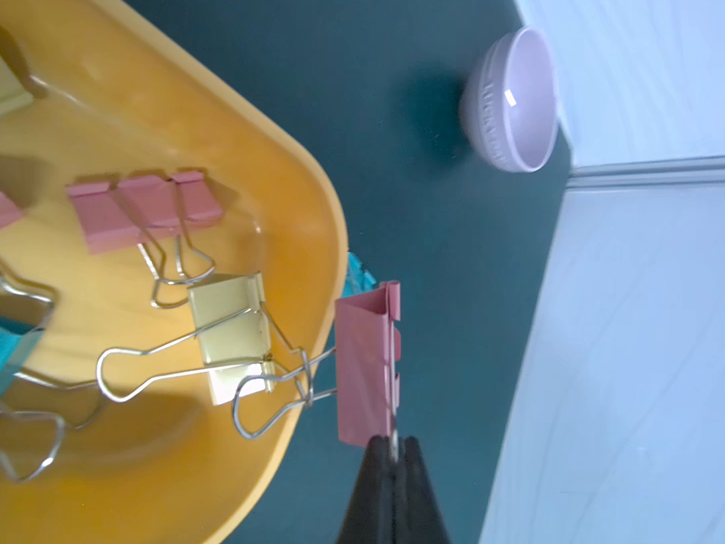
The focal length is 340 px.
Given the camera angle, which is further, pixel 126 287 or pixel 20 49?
pixel 126 287

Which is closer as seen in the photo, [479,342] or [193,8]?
[193,8]

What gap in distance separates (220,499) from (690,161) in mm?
683

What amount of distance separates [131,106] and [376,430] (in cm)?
16.4

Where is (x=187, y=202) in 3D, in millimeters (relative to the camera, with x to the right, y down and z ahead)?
(-86, -32, 172)

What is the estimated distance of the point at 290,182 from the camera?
0.166m

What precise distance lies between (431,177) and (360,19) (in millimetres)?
132

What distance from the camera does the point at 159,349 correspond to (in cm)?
17.5

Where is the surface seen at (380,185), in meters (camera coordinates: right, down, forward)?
(0.016, -0.065, 0.272)

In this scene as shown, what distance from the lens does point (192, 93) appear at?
5.09 inches

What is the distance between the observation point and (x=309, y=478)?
0.255m

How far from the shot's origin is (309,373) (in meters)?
0.167

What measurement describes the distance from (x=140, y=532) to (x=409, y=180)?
0.264 meters

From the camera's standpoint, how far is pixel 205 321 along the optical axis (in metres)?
0.163

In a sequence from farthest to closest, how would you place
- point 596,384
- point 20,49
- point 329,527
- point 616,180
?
point 616,180
point 596,384
point 329,527
point 20,49

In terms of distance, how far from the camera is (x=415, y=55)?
28.4 centimetres

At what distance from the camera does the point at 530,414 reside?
521 mm

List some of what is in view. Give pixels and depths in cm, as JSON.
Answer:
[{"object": "pink clip", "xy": [362, 368], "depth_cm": 9.5}, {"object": "pale yellow clip", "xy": [234, 332], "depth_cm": 16.8}]
